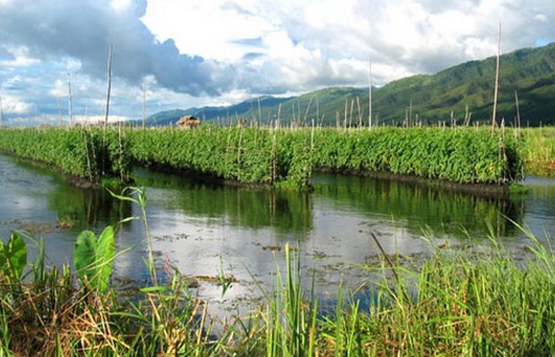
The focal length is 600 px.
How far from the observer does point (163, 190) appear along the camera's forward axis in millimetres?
22172

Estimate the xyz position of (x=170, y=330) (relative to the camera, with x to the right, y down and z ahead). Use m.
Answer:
(-0.67, 0.95, 3.79)

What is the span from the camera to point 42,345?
402 cm

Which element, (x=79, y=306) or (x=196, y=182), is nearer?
(x=79, y=306)

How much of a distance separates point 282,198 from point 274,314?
637 inches

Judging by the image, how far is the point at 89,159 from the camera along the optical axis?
21.8m

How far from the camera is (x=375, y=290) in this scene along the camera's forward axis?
8562mm

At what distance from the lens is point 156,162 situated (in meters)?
32.7

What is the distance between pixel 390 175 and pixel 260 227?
1455 centimetres

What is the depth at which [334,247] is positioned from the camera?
38.6 ft

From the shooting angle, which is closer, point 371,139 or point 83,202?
point 83,202

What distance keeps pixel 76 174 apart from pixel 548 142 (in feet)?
81.4

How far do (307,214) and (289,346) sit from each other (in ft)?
43.3

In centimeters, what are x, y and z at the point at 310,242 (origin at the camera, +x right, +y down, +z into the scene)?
(67, 130, 1234)

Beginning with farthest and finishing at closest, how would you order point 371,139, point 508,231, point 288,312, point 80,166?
point 371,139 > point 80,166 > point 508,231 > point 288,312

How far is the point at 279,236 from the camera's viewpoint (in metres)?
12.9

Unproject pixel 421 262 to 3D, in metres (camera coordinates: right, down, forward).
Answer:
(2.49, 1.45, 10.46)

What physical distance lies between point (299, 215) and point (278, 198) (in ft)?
11.0

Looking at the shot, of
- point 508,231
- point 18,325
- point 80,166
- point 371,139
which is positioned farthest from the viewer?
point 371,139

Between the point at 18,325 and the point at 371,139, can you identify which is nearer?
the point at 18,325

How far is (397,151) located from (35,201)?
15.2 m

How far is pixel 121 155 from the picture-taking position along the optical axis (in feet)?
72.4

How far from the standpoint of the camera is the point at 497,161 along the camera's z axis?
21406 millimetres
